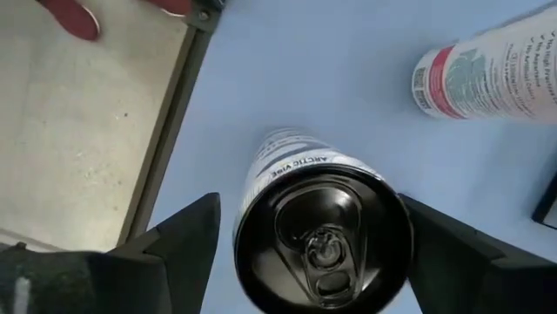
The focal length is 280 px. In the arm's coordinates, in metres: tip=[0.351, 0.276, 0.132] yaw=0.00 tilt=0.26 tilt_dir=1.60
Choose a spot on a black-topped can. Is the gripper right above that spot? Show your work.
Black-topped can: at (324, 235)
Where the gripper would land: (308, 206)
Offset right in the image ≈ 0.002 m
Offset up in the image ≈ 0.001 m
Image right, in the arm's axes = (cos(yaw), sin(yaw)) = (cos(0.00), sin(0.00)) = (1.000, 0.000)
Image up, in the arm's axes = (-sin(yaw), cos(yaw)) = (0.000, 1.000)
Move = offset right * image right + offset up * image up = 0.002 * (1.000, 0.000) + 0.001 * (0.000, 1.000) = (0.002, 0.001) m
Goal = tip + move = (0.351, 0.276) + (0.002, 0.001) = (0.353, 0.277) m
Length of the move = sqrt(0.002^2 + 0.001^2) = 0.002 m
Lined up (within 0.02 m)? 0.002 < 0.02, so yes
